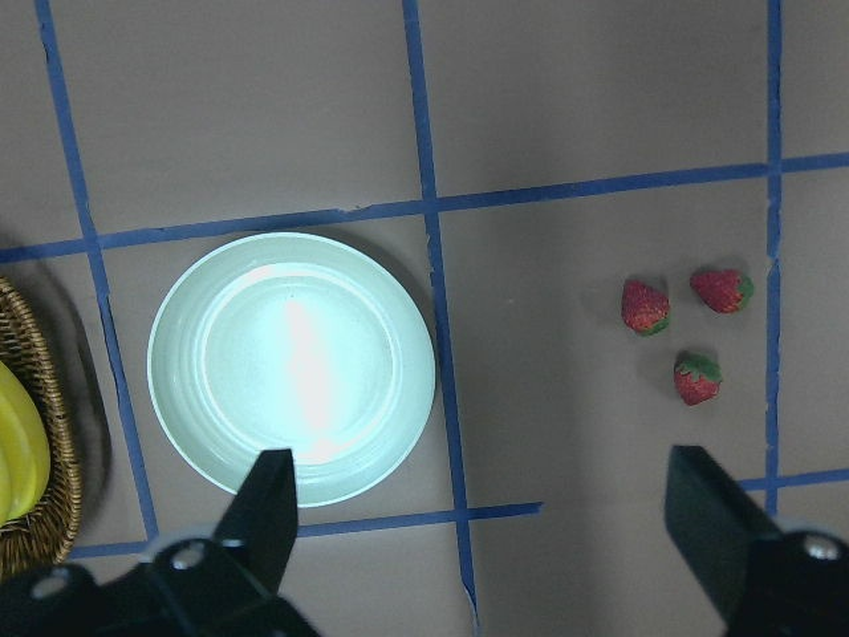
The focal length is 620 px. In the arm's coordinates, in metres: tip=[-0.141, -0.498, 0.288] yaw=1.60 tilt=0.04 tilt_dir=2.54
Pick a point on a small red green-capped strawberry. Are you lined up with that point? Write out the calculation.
Small red green-capped strawberry: at (726, 291)
Spot straight below the gripper: (449, 301)
Gap right in the image ~ 0.184 m
Gap up in the image ~ 0.010 m
Image right, in the arm's axes = (cos(yaw), sin(yaw)) = (cos(1.60), sin(1.60)) = (-0.029, 1.000)
Image up, in the arm's axes = (-sin(yaw), cos(yaw)) = (-1.000, -0.029)
Move = gap right * image right + gap up * image up = 0.184 * (-0.029, 1.000) + 0.010 * (-1.000, -0.029) = (-0.015, 0.184) m
Goal = tip + move = (-0.141, -0.498) + (-0.015, 0.184) = (-0.156, -0.314) m
Distance to move = sqrt((-0.015)**2 + 0.184**2) = 0.185 m
Lined up (within 0.02 m)? 0.185 >= 0.02, so no
